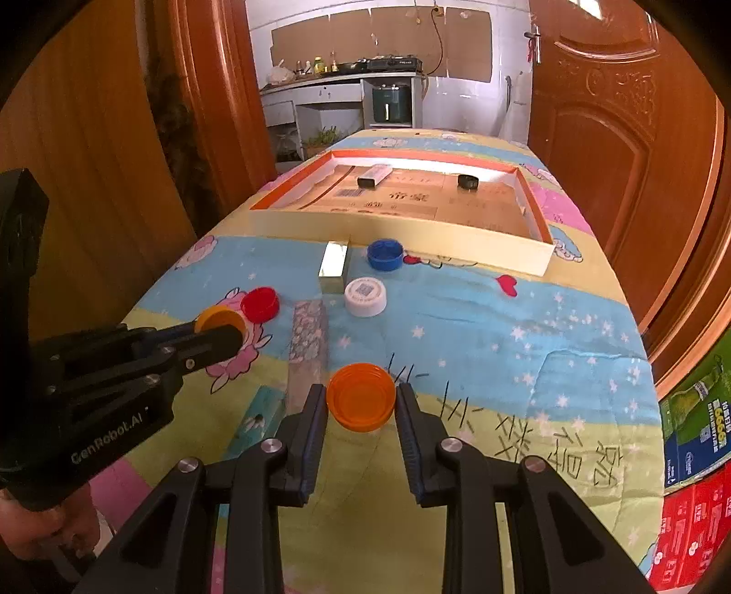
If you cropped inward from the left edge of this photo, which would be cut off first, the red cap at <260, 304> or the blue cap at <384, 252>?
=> The red cap
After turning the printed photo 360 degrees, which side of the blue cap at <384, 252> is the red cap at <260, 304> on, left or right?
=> Left
